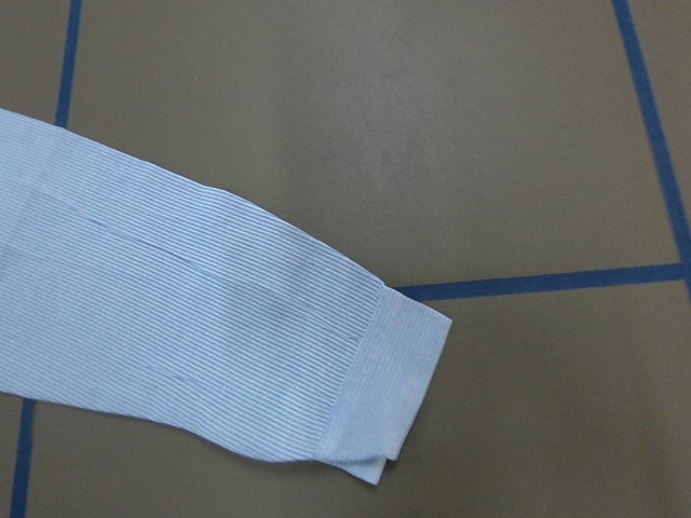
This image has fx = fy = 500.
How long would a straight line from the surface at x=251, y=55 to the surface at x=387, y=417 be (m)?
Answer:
About 0.263 m.
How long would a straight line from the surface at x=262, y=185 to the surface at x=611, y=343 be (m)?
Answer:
About 0.231 m.
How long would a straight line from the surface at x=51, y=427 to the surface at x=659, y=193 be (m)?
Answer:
About 0.393 m.
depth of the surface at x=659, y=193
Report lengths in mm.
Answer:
It's roughly 299 mm from the lens.
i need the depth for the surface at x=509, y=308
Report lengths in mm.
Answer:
It's roughly 291 mm from the lens.
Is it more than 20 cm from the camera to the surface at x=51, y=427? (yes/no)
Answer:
yes
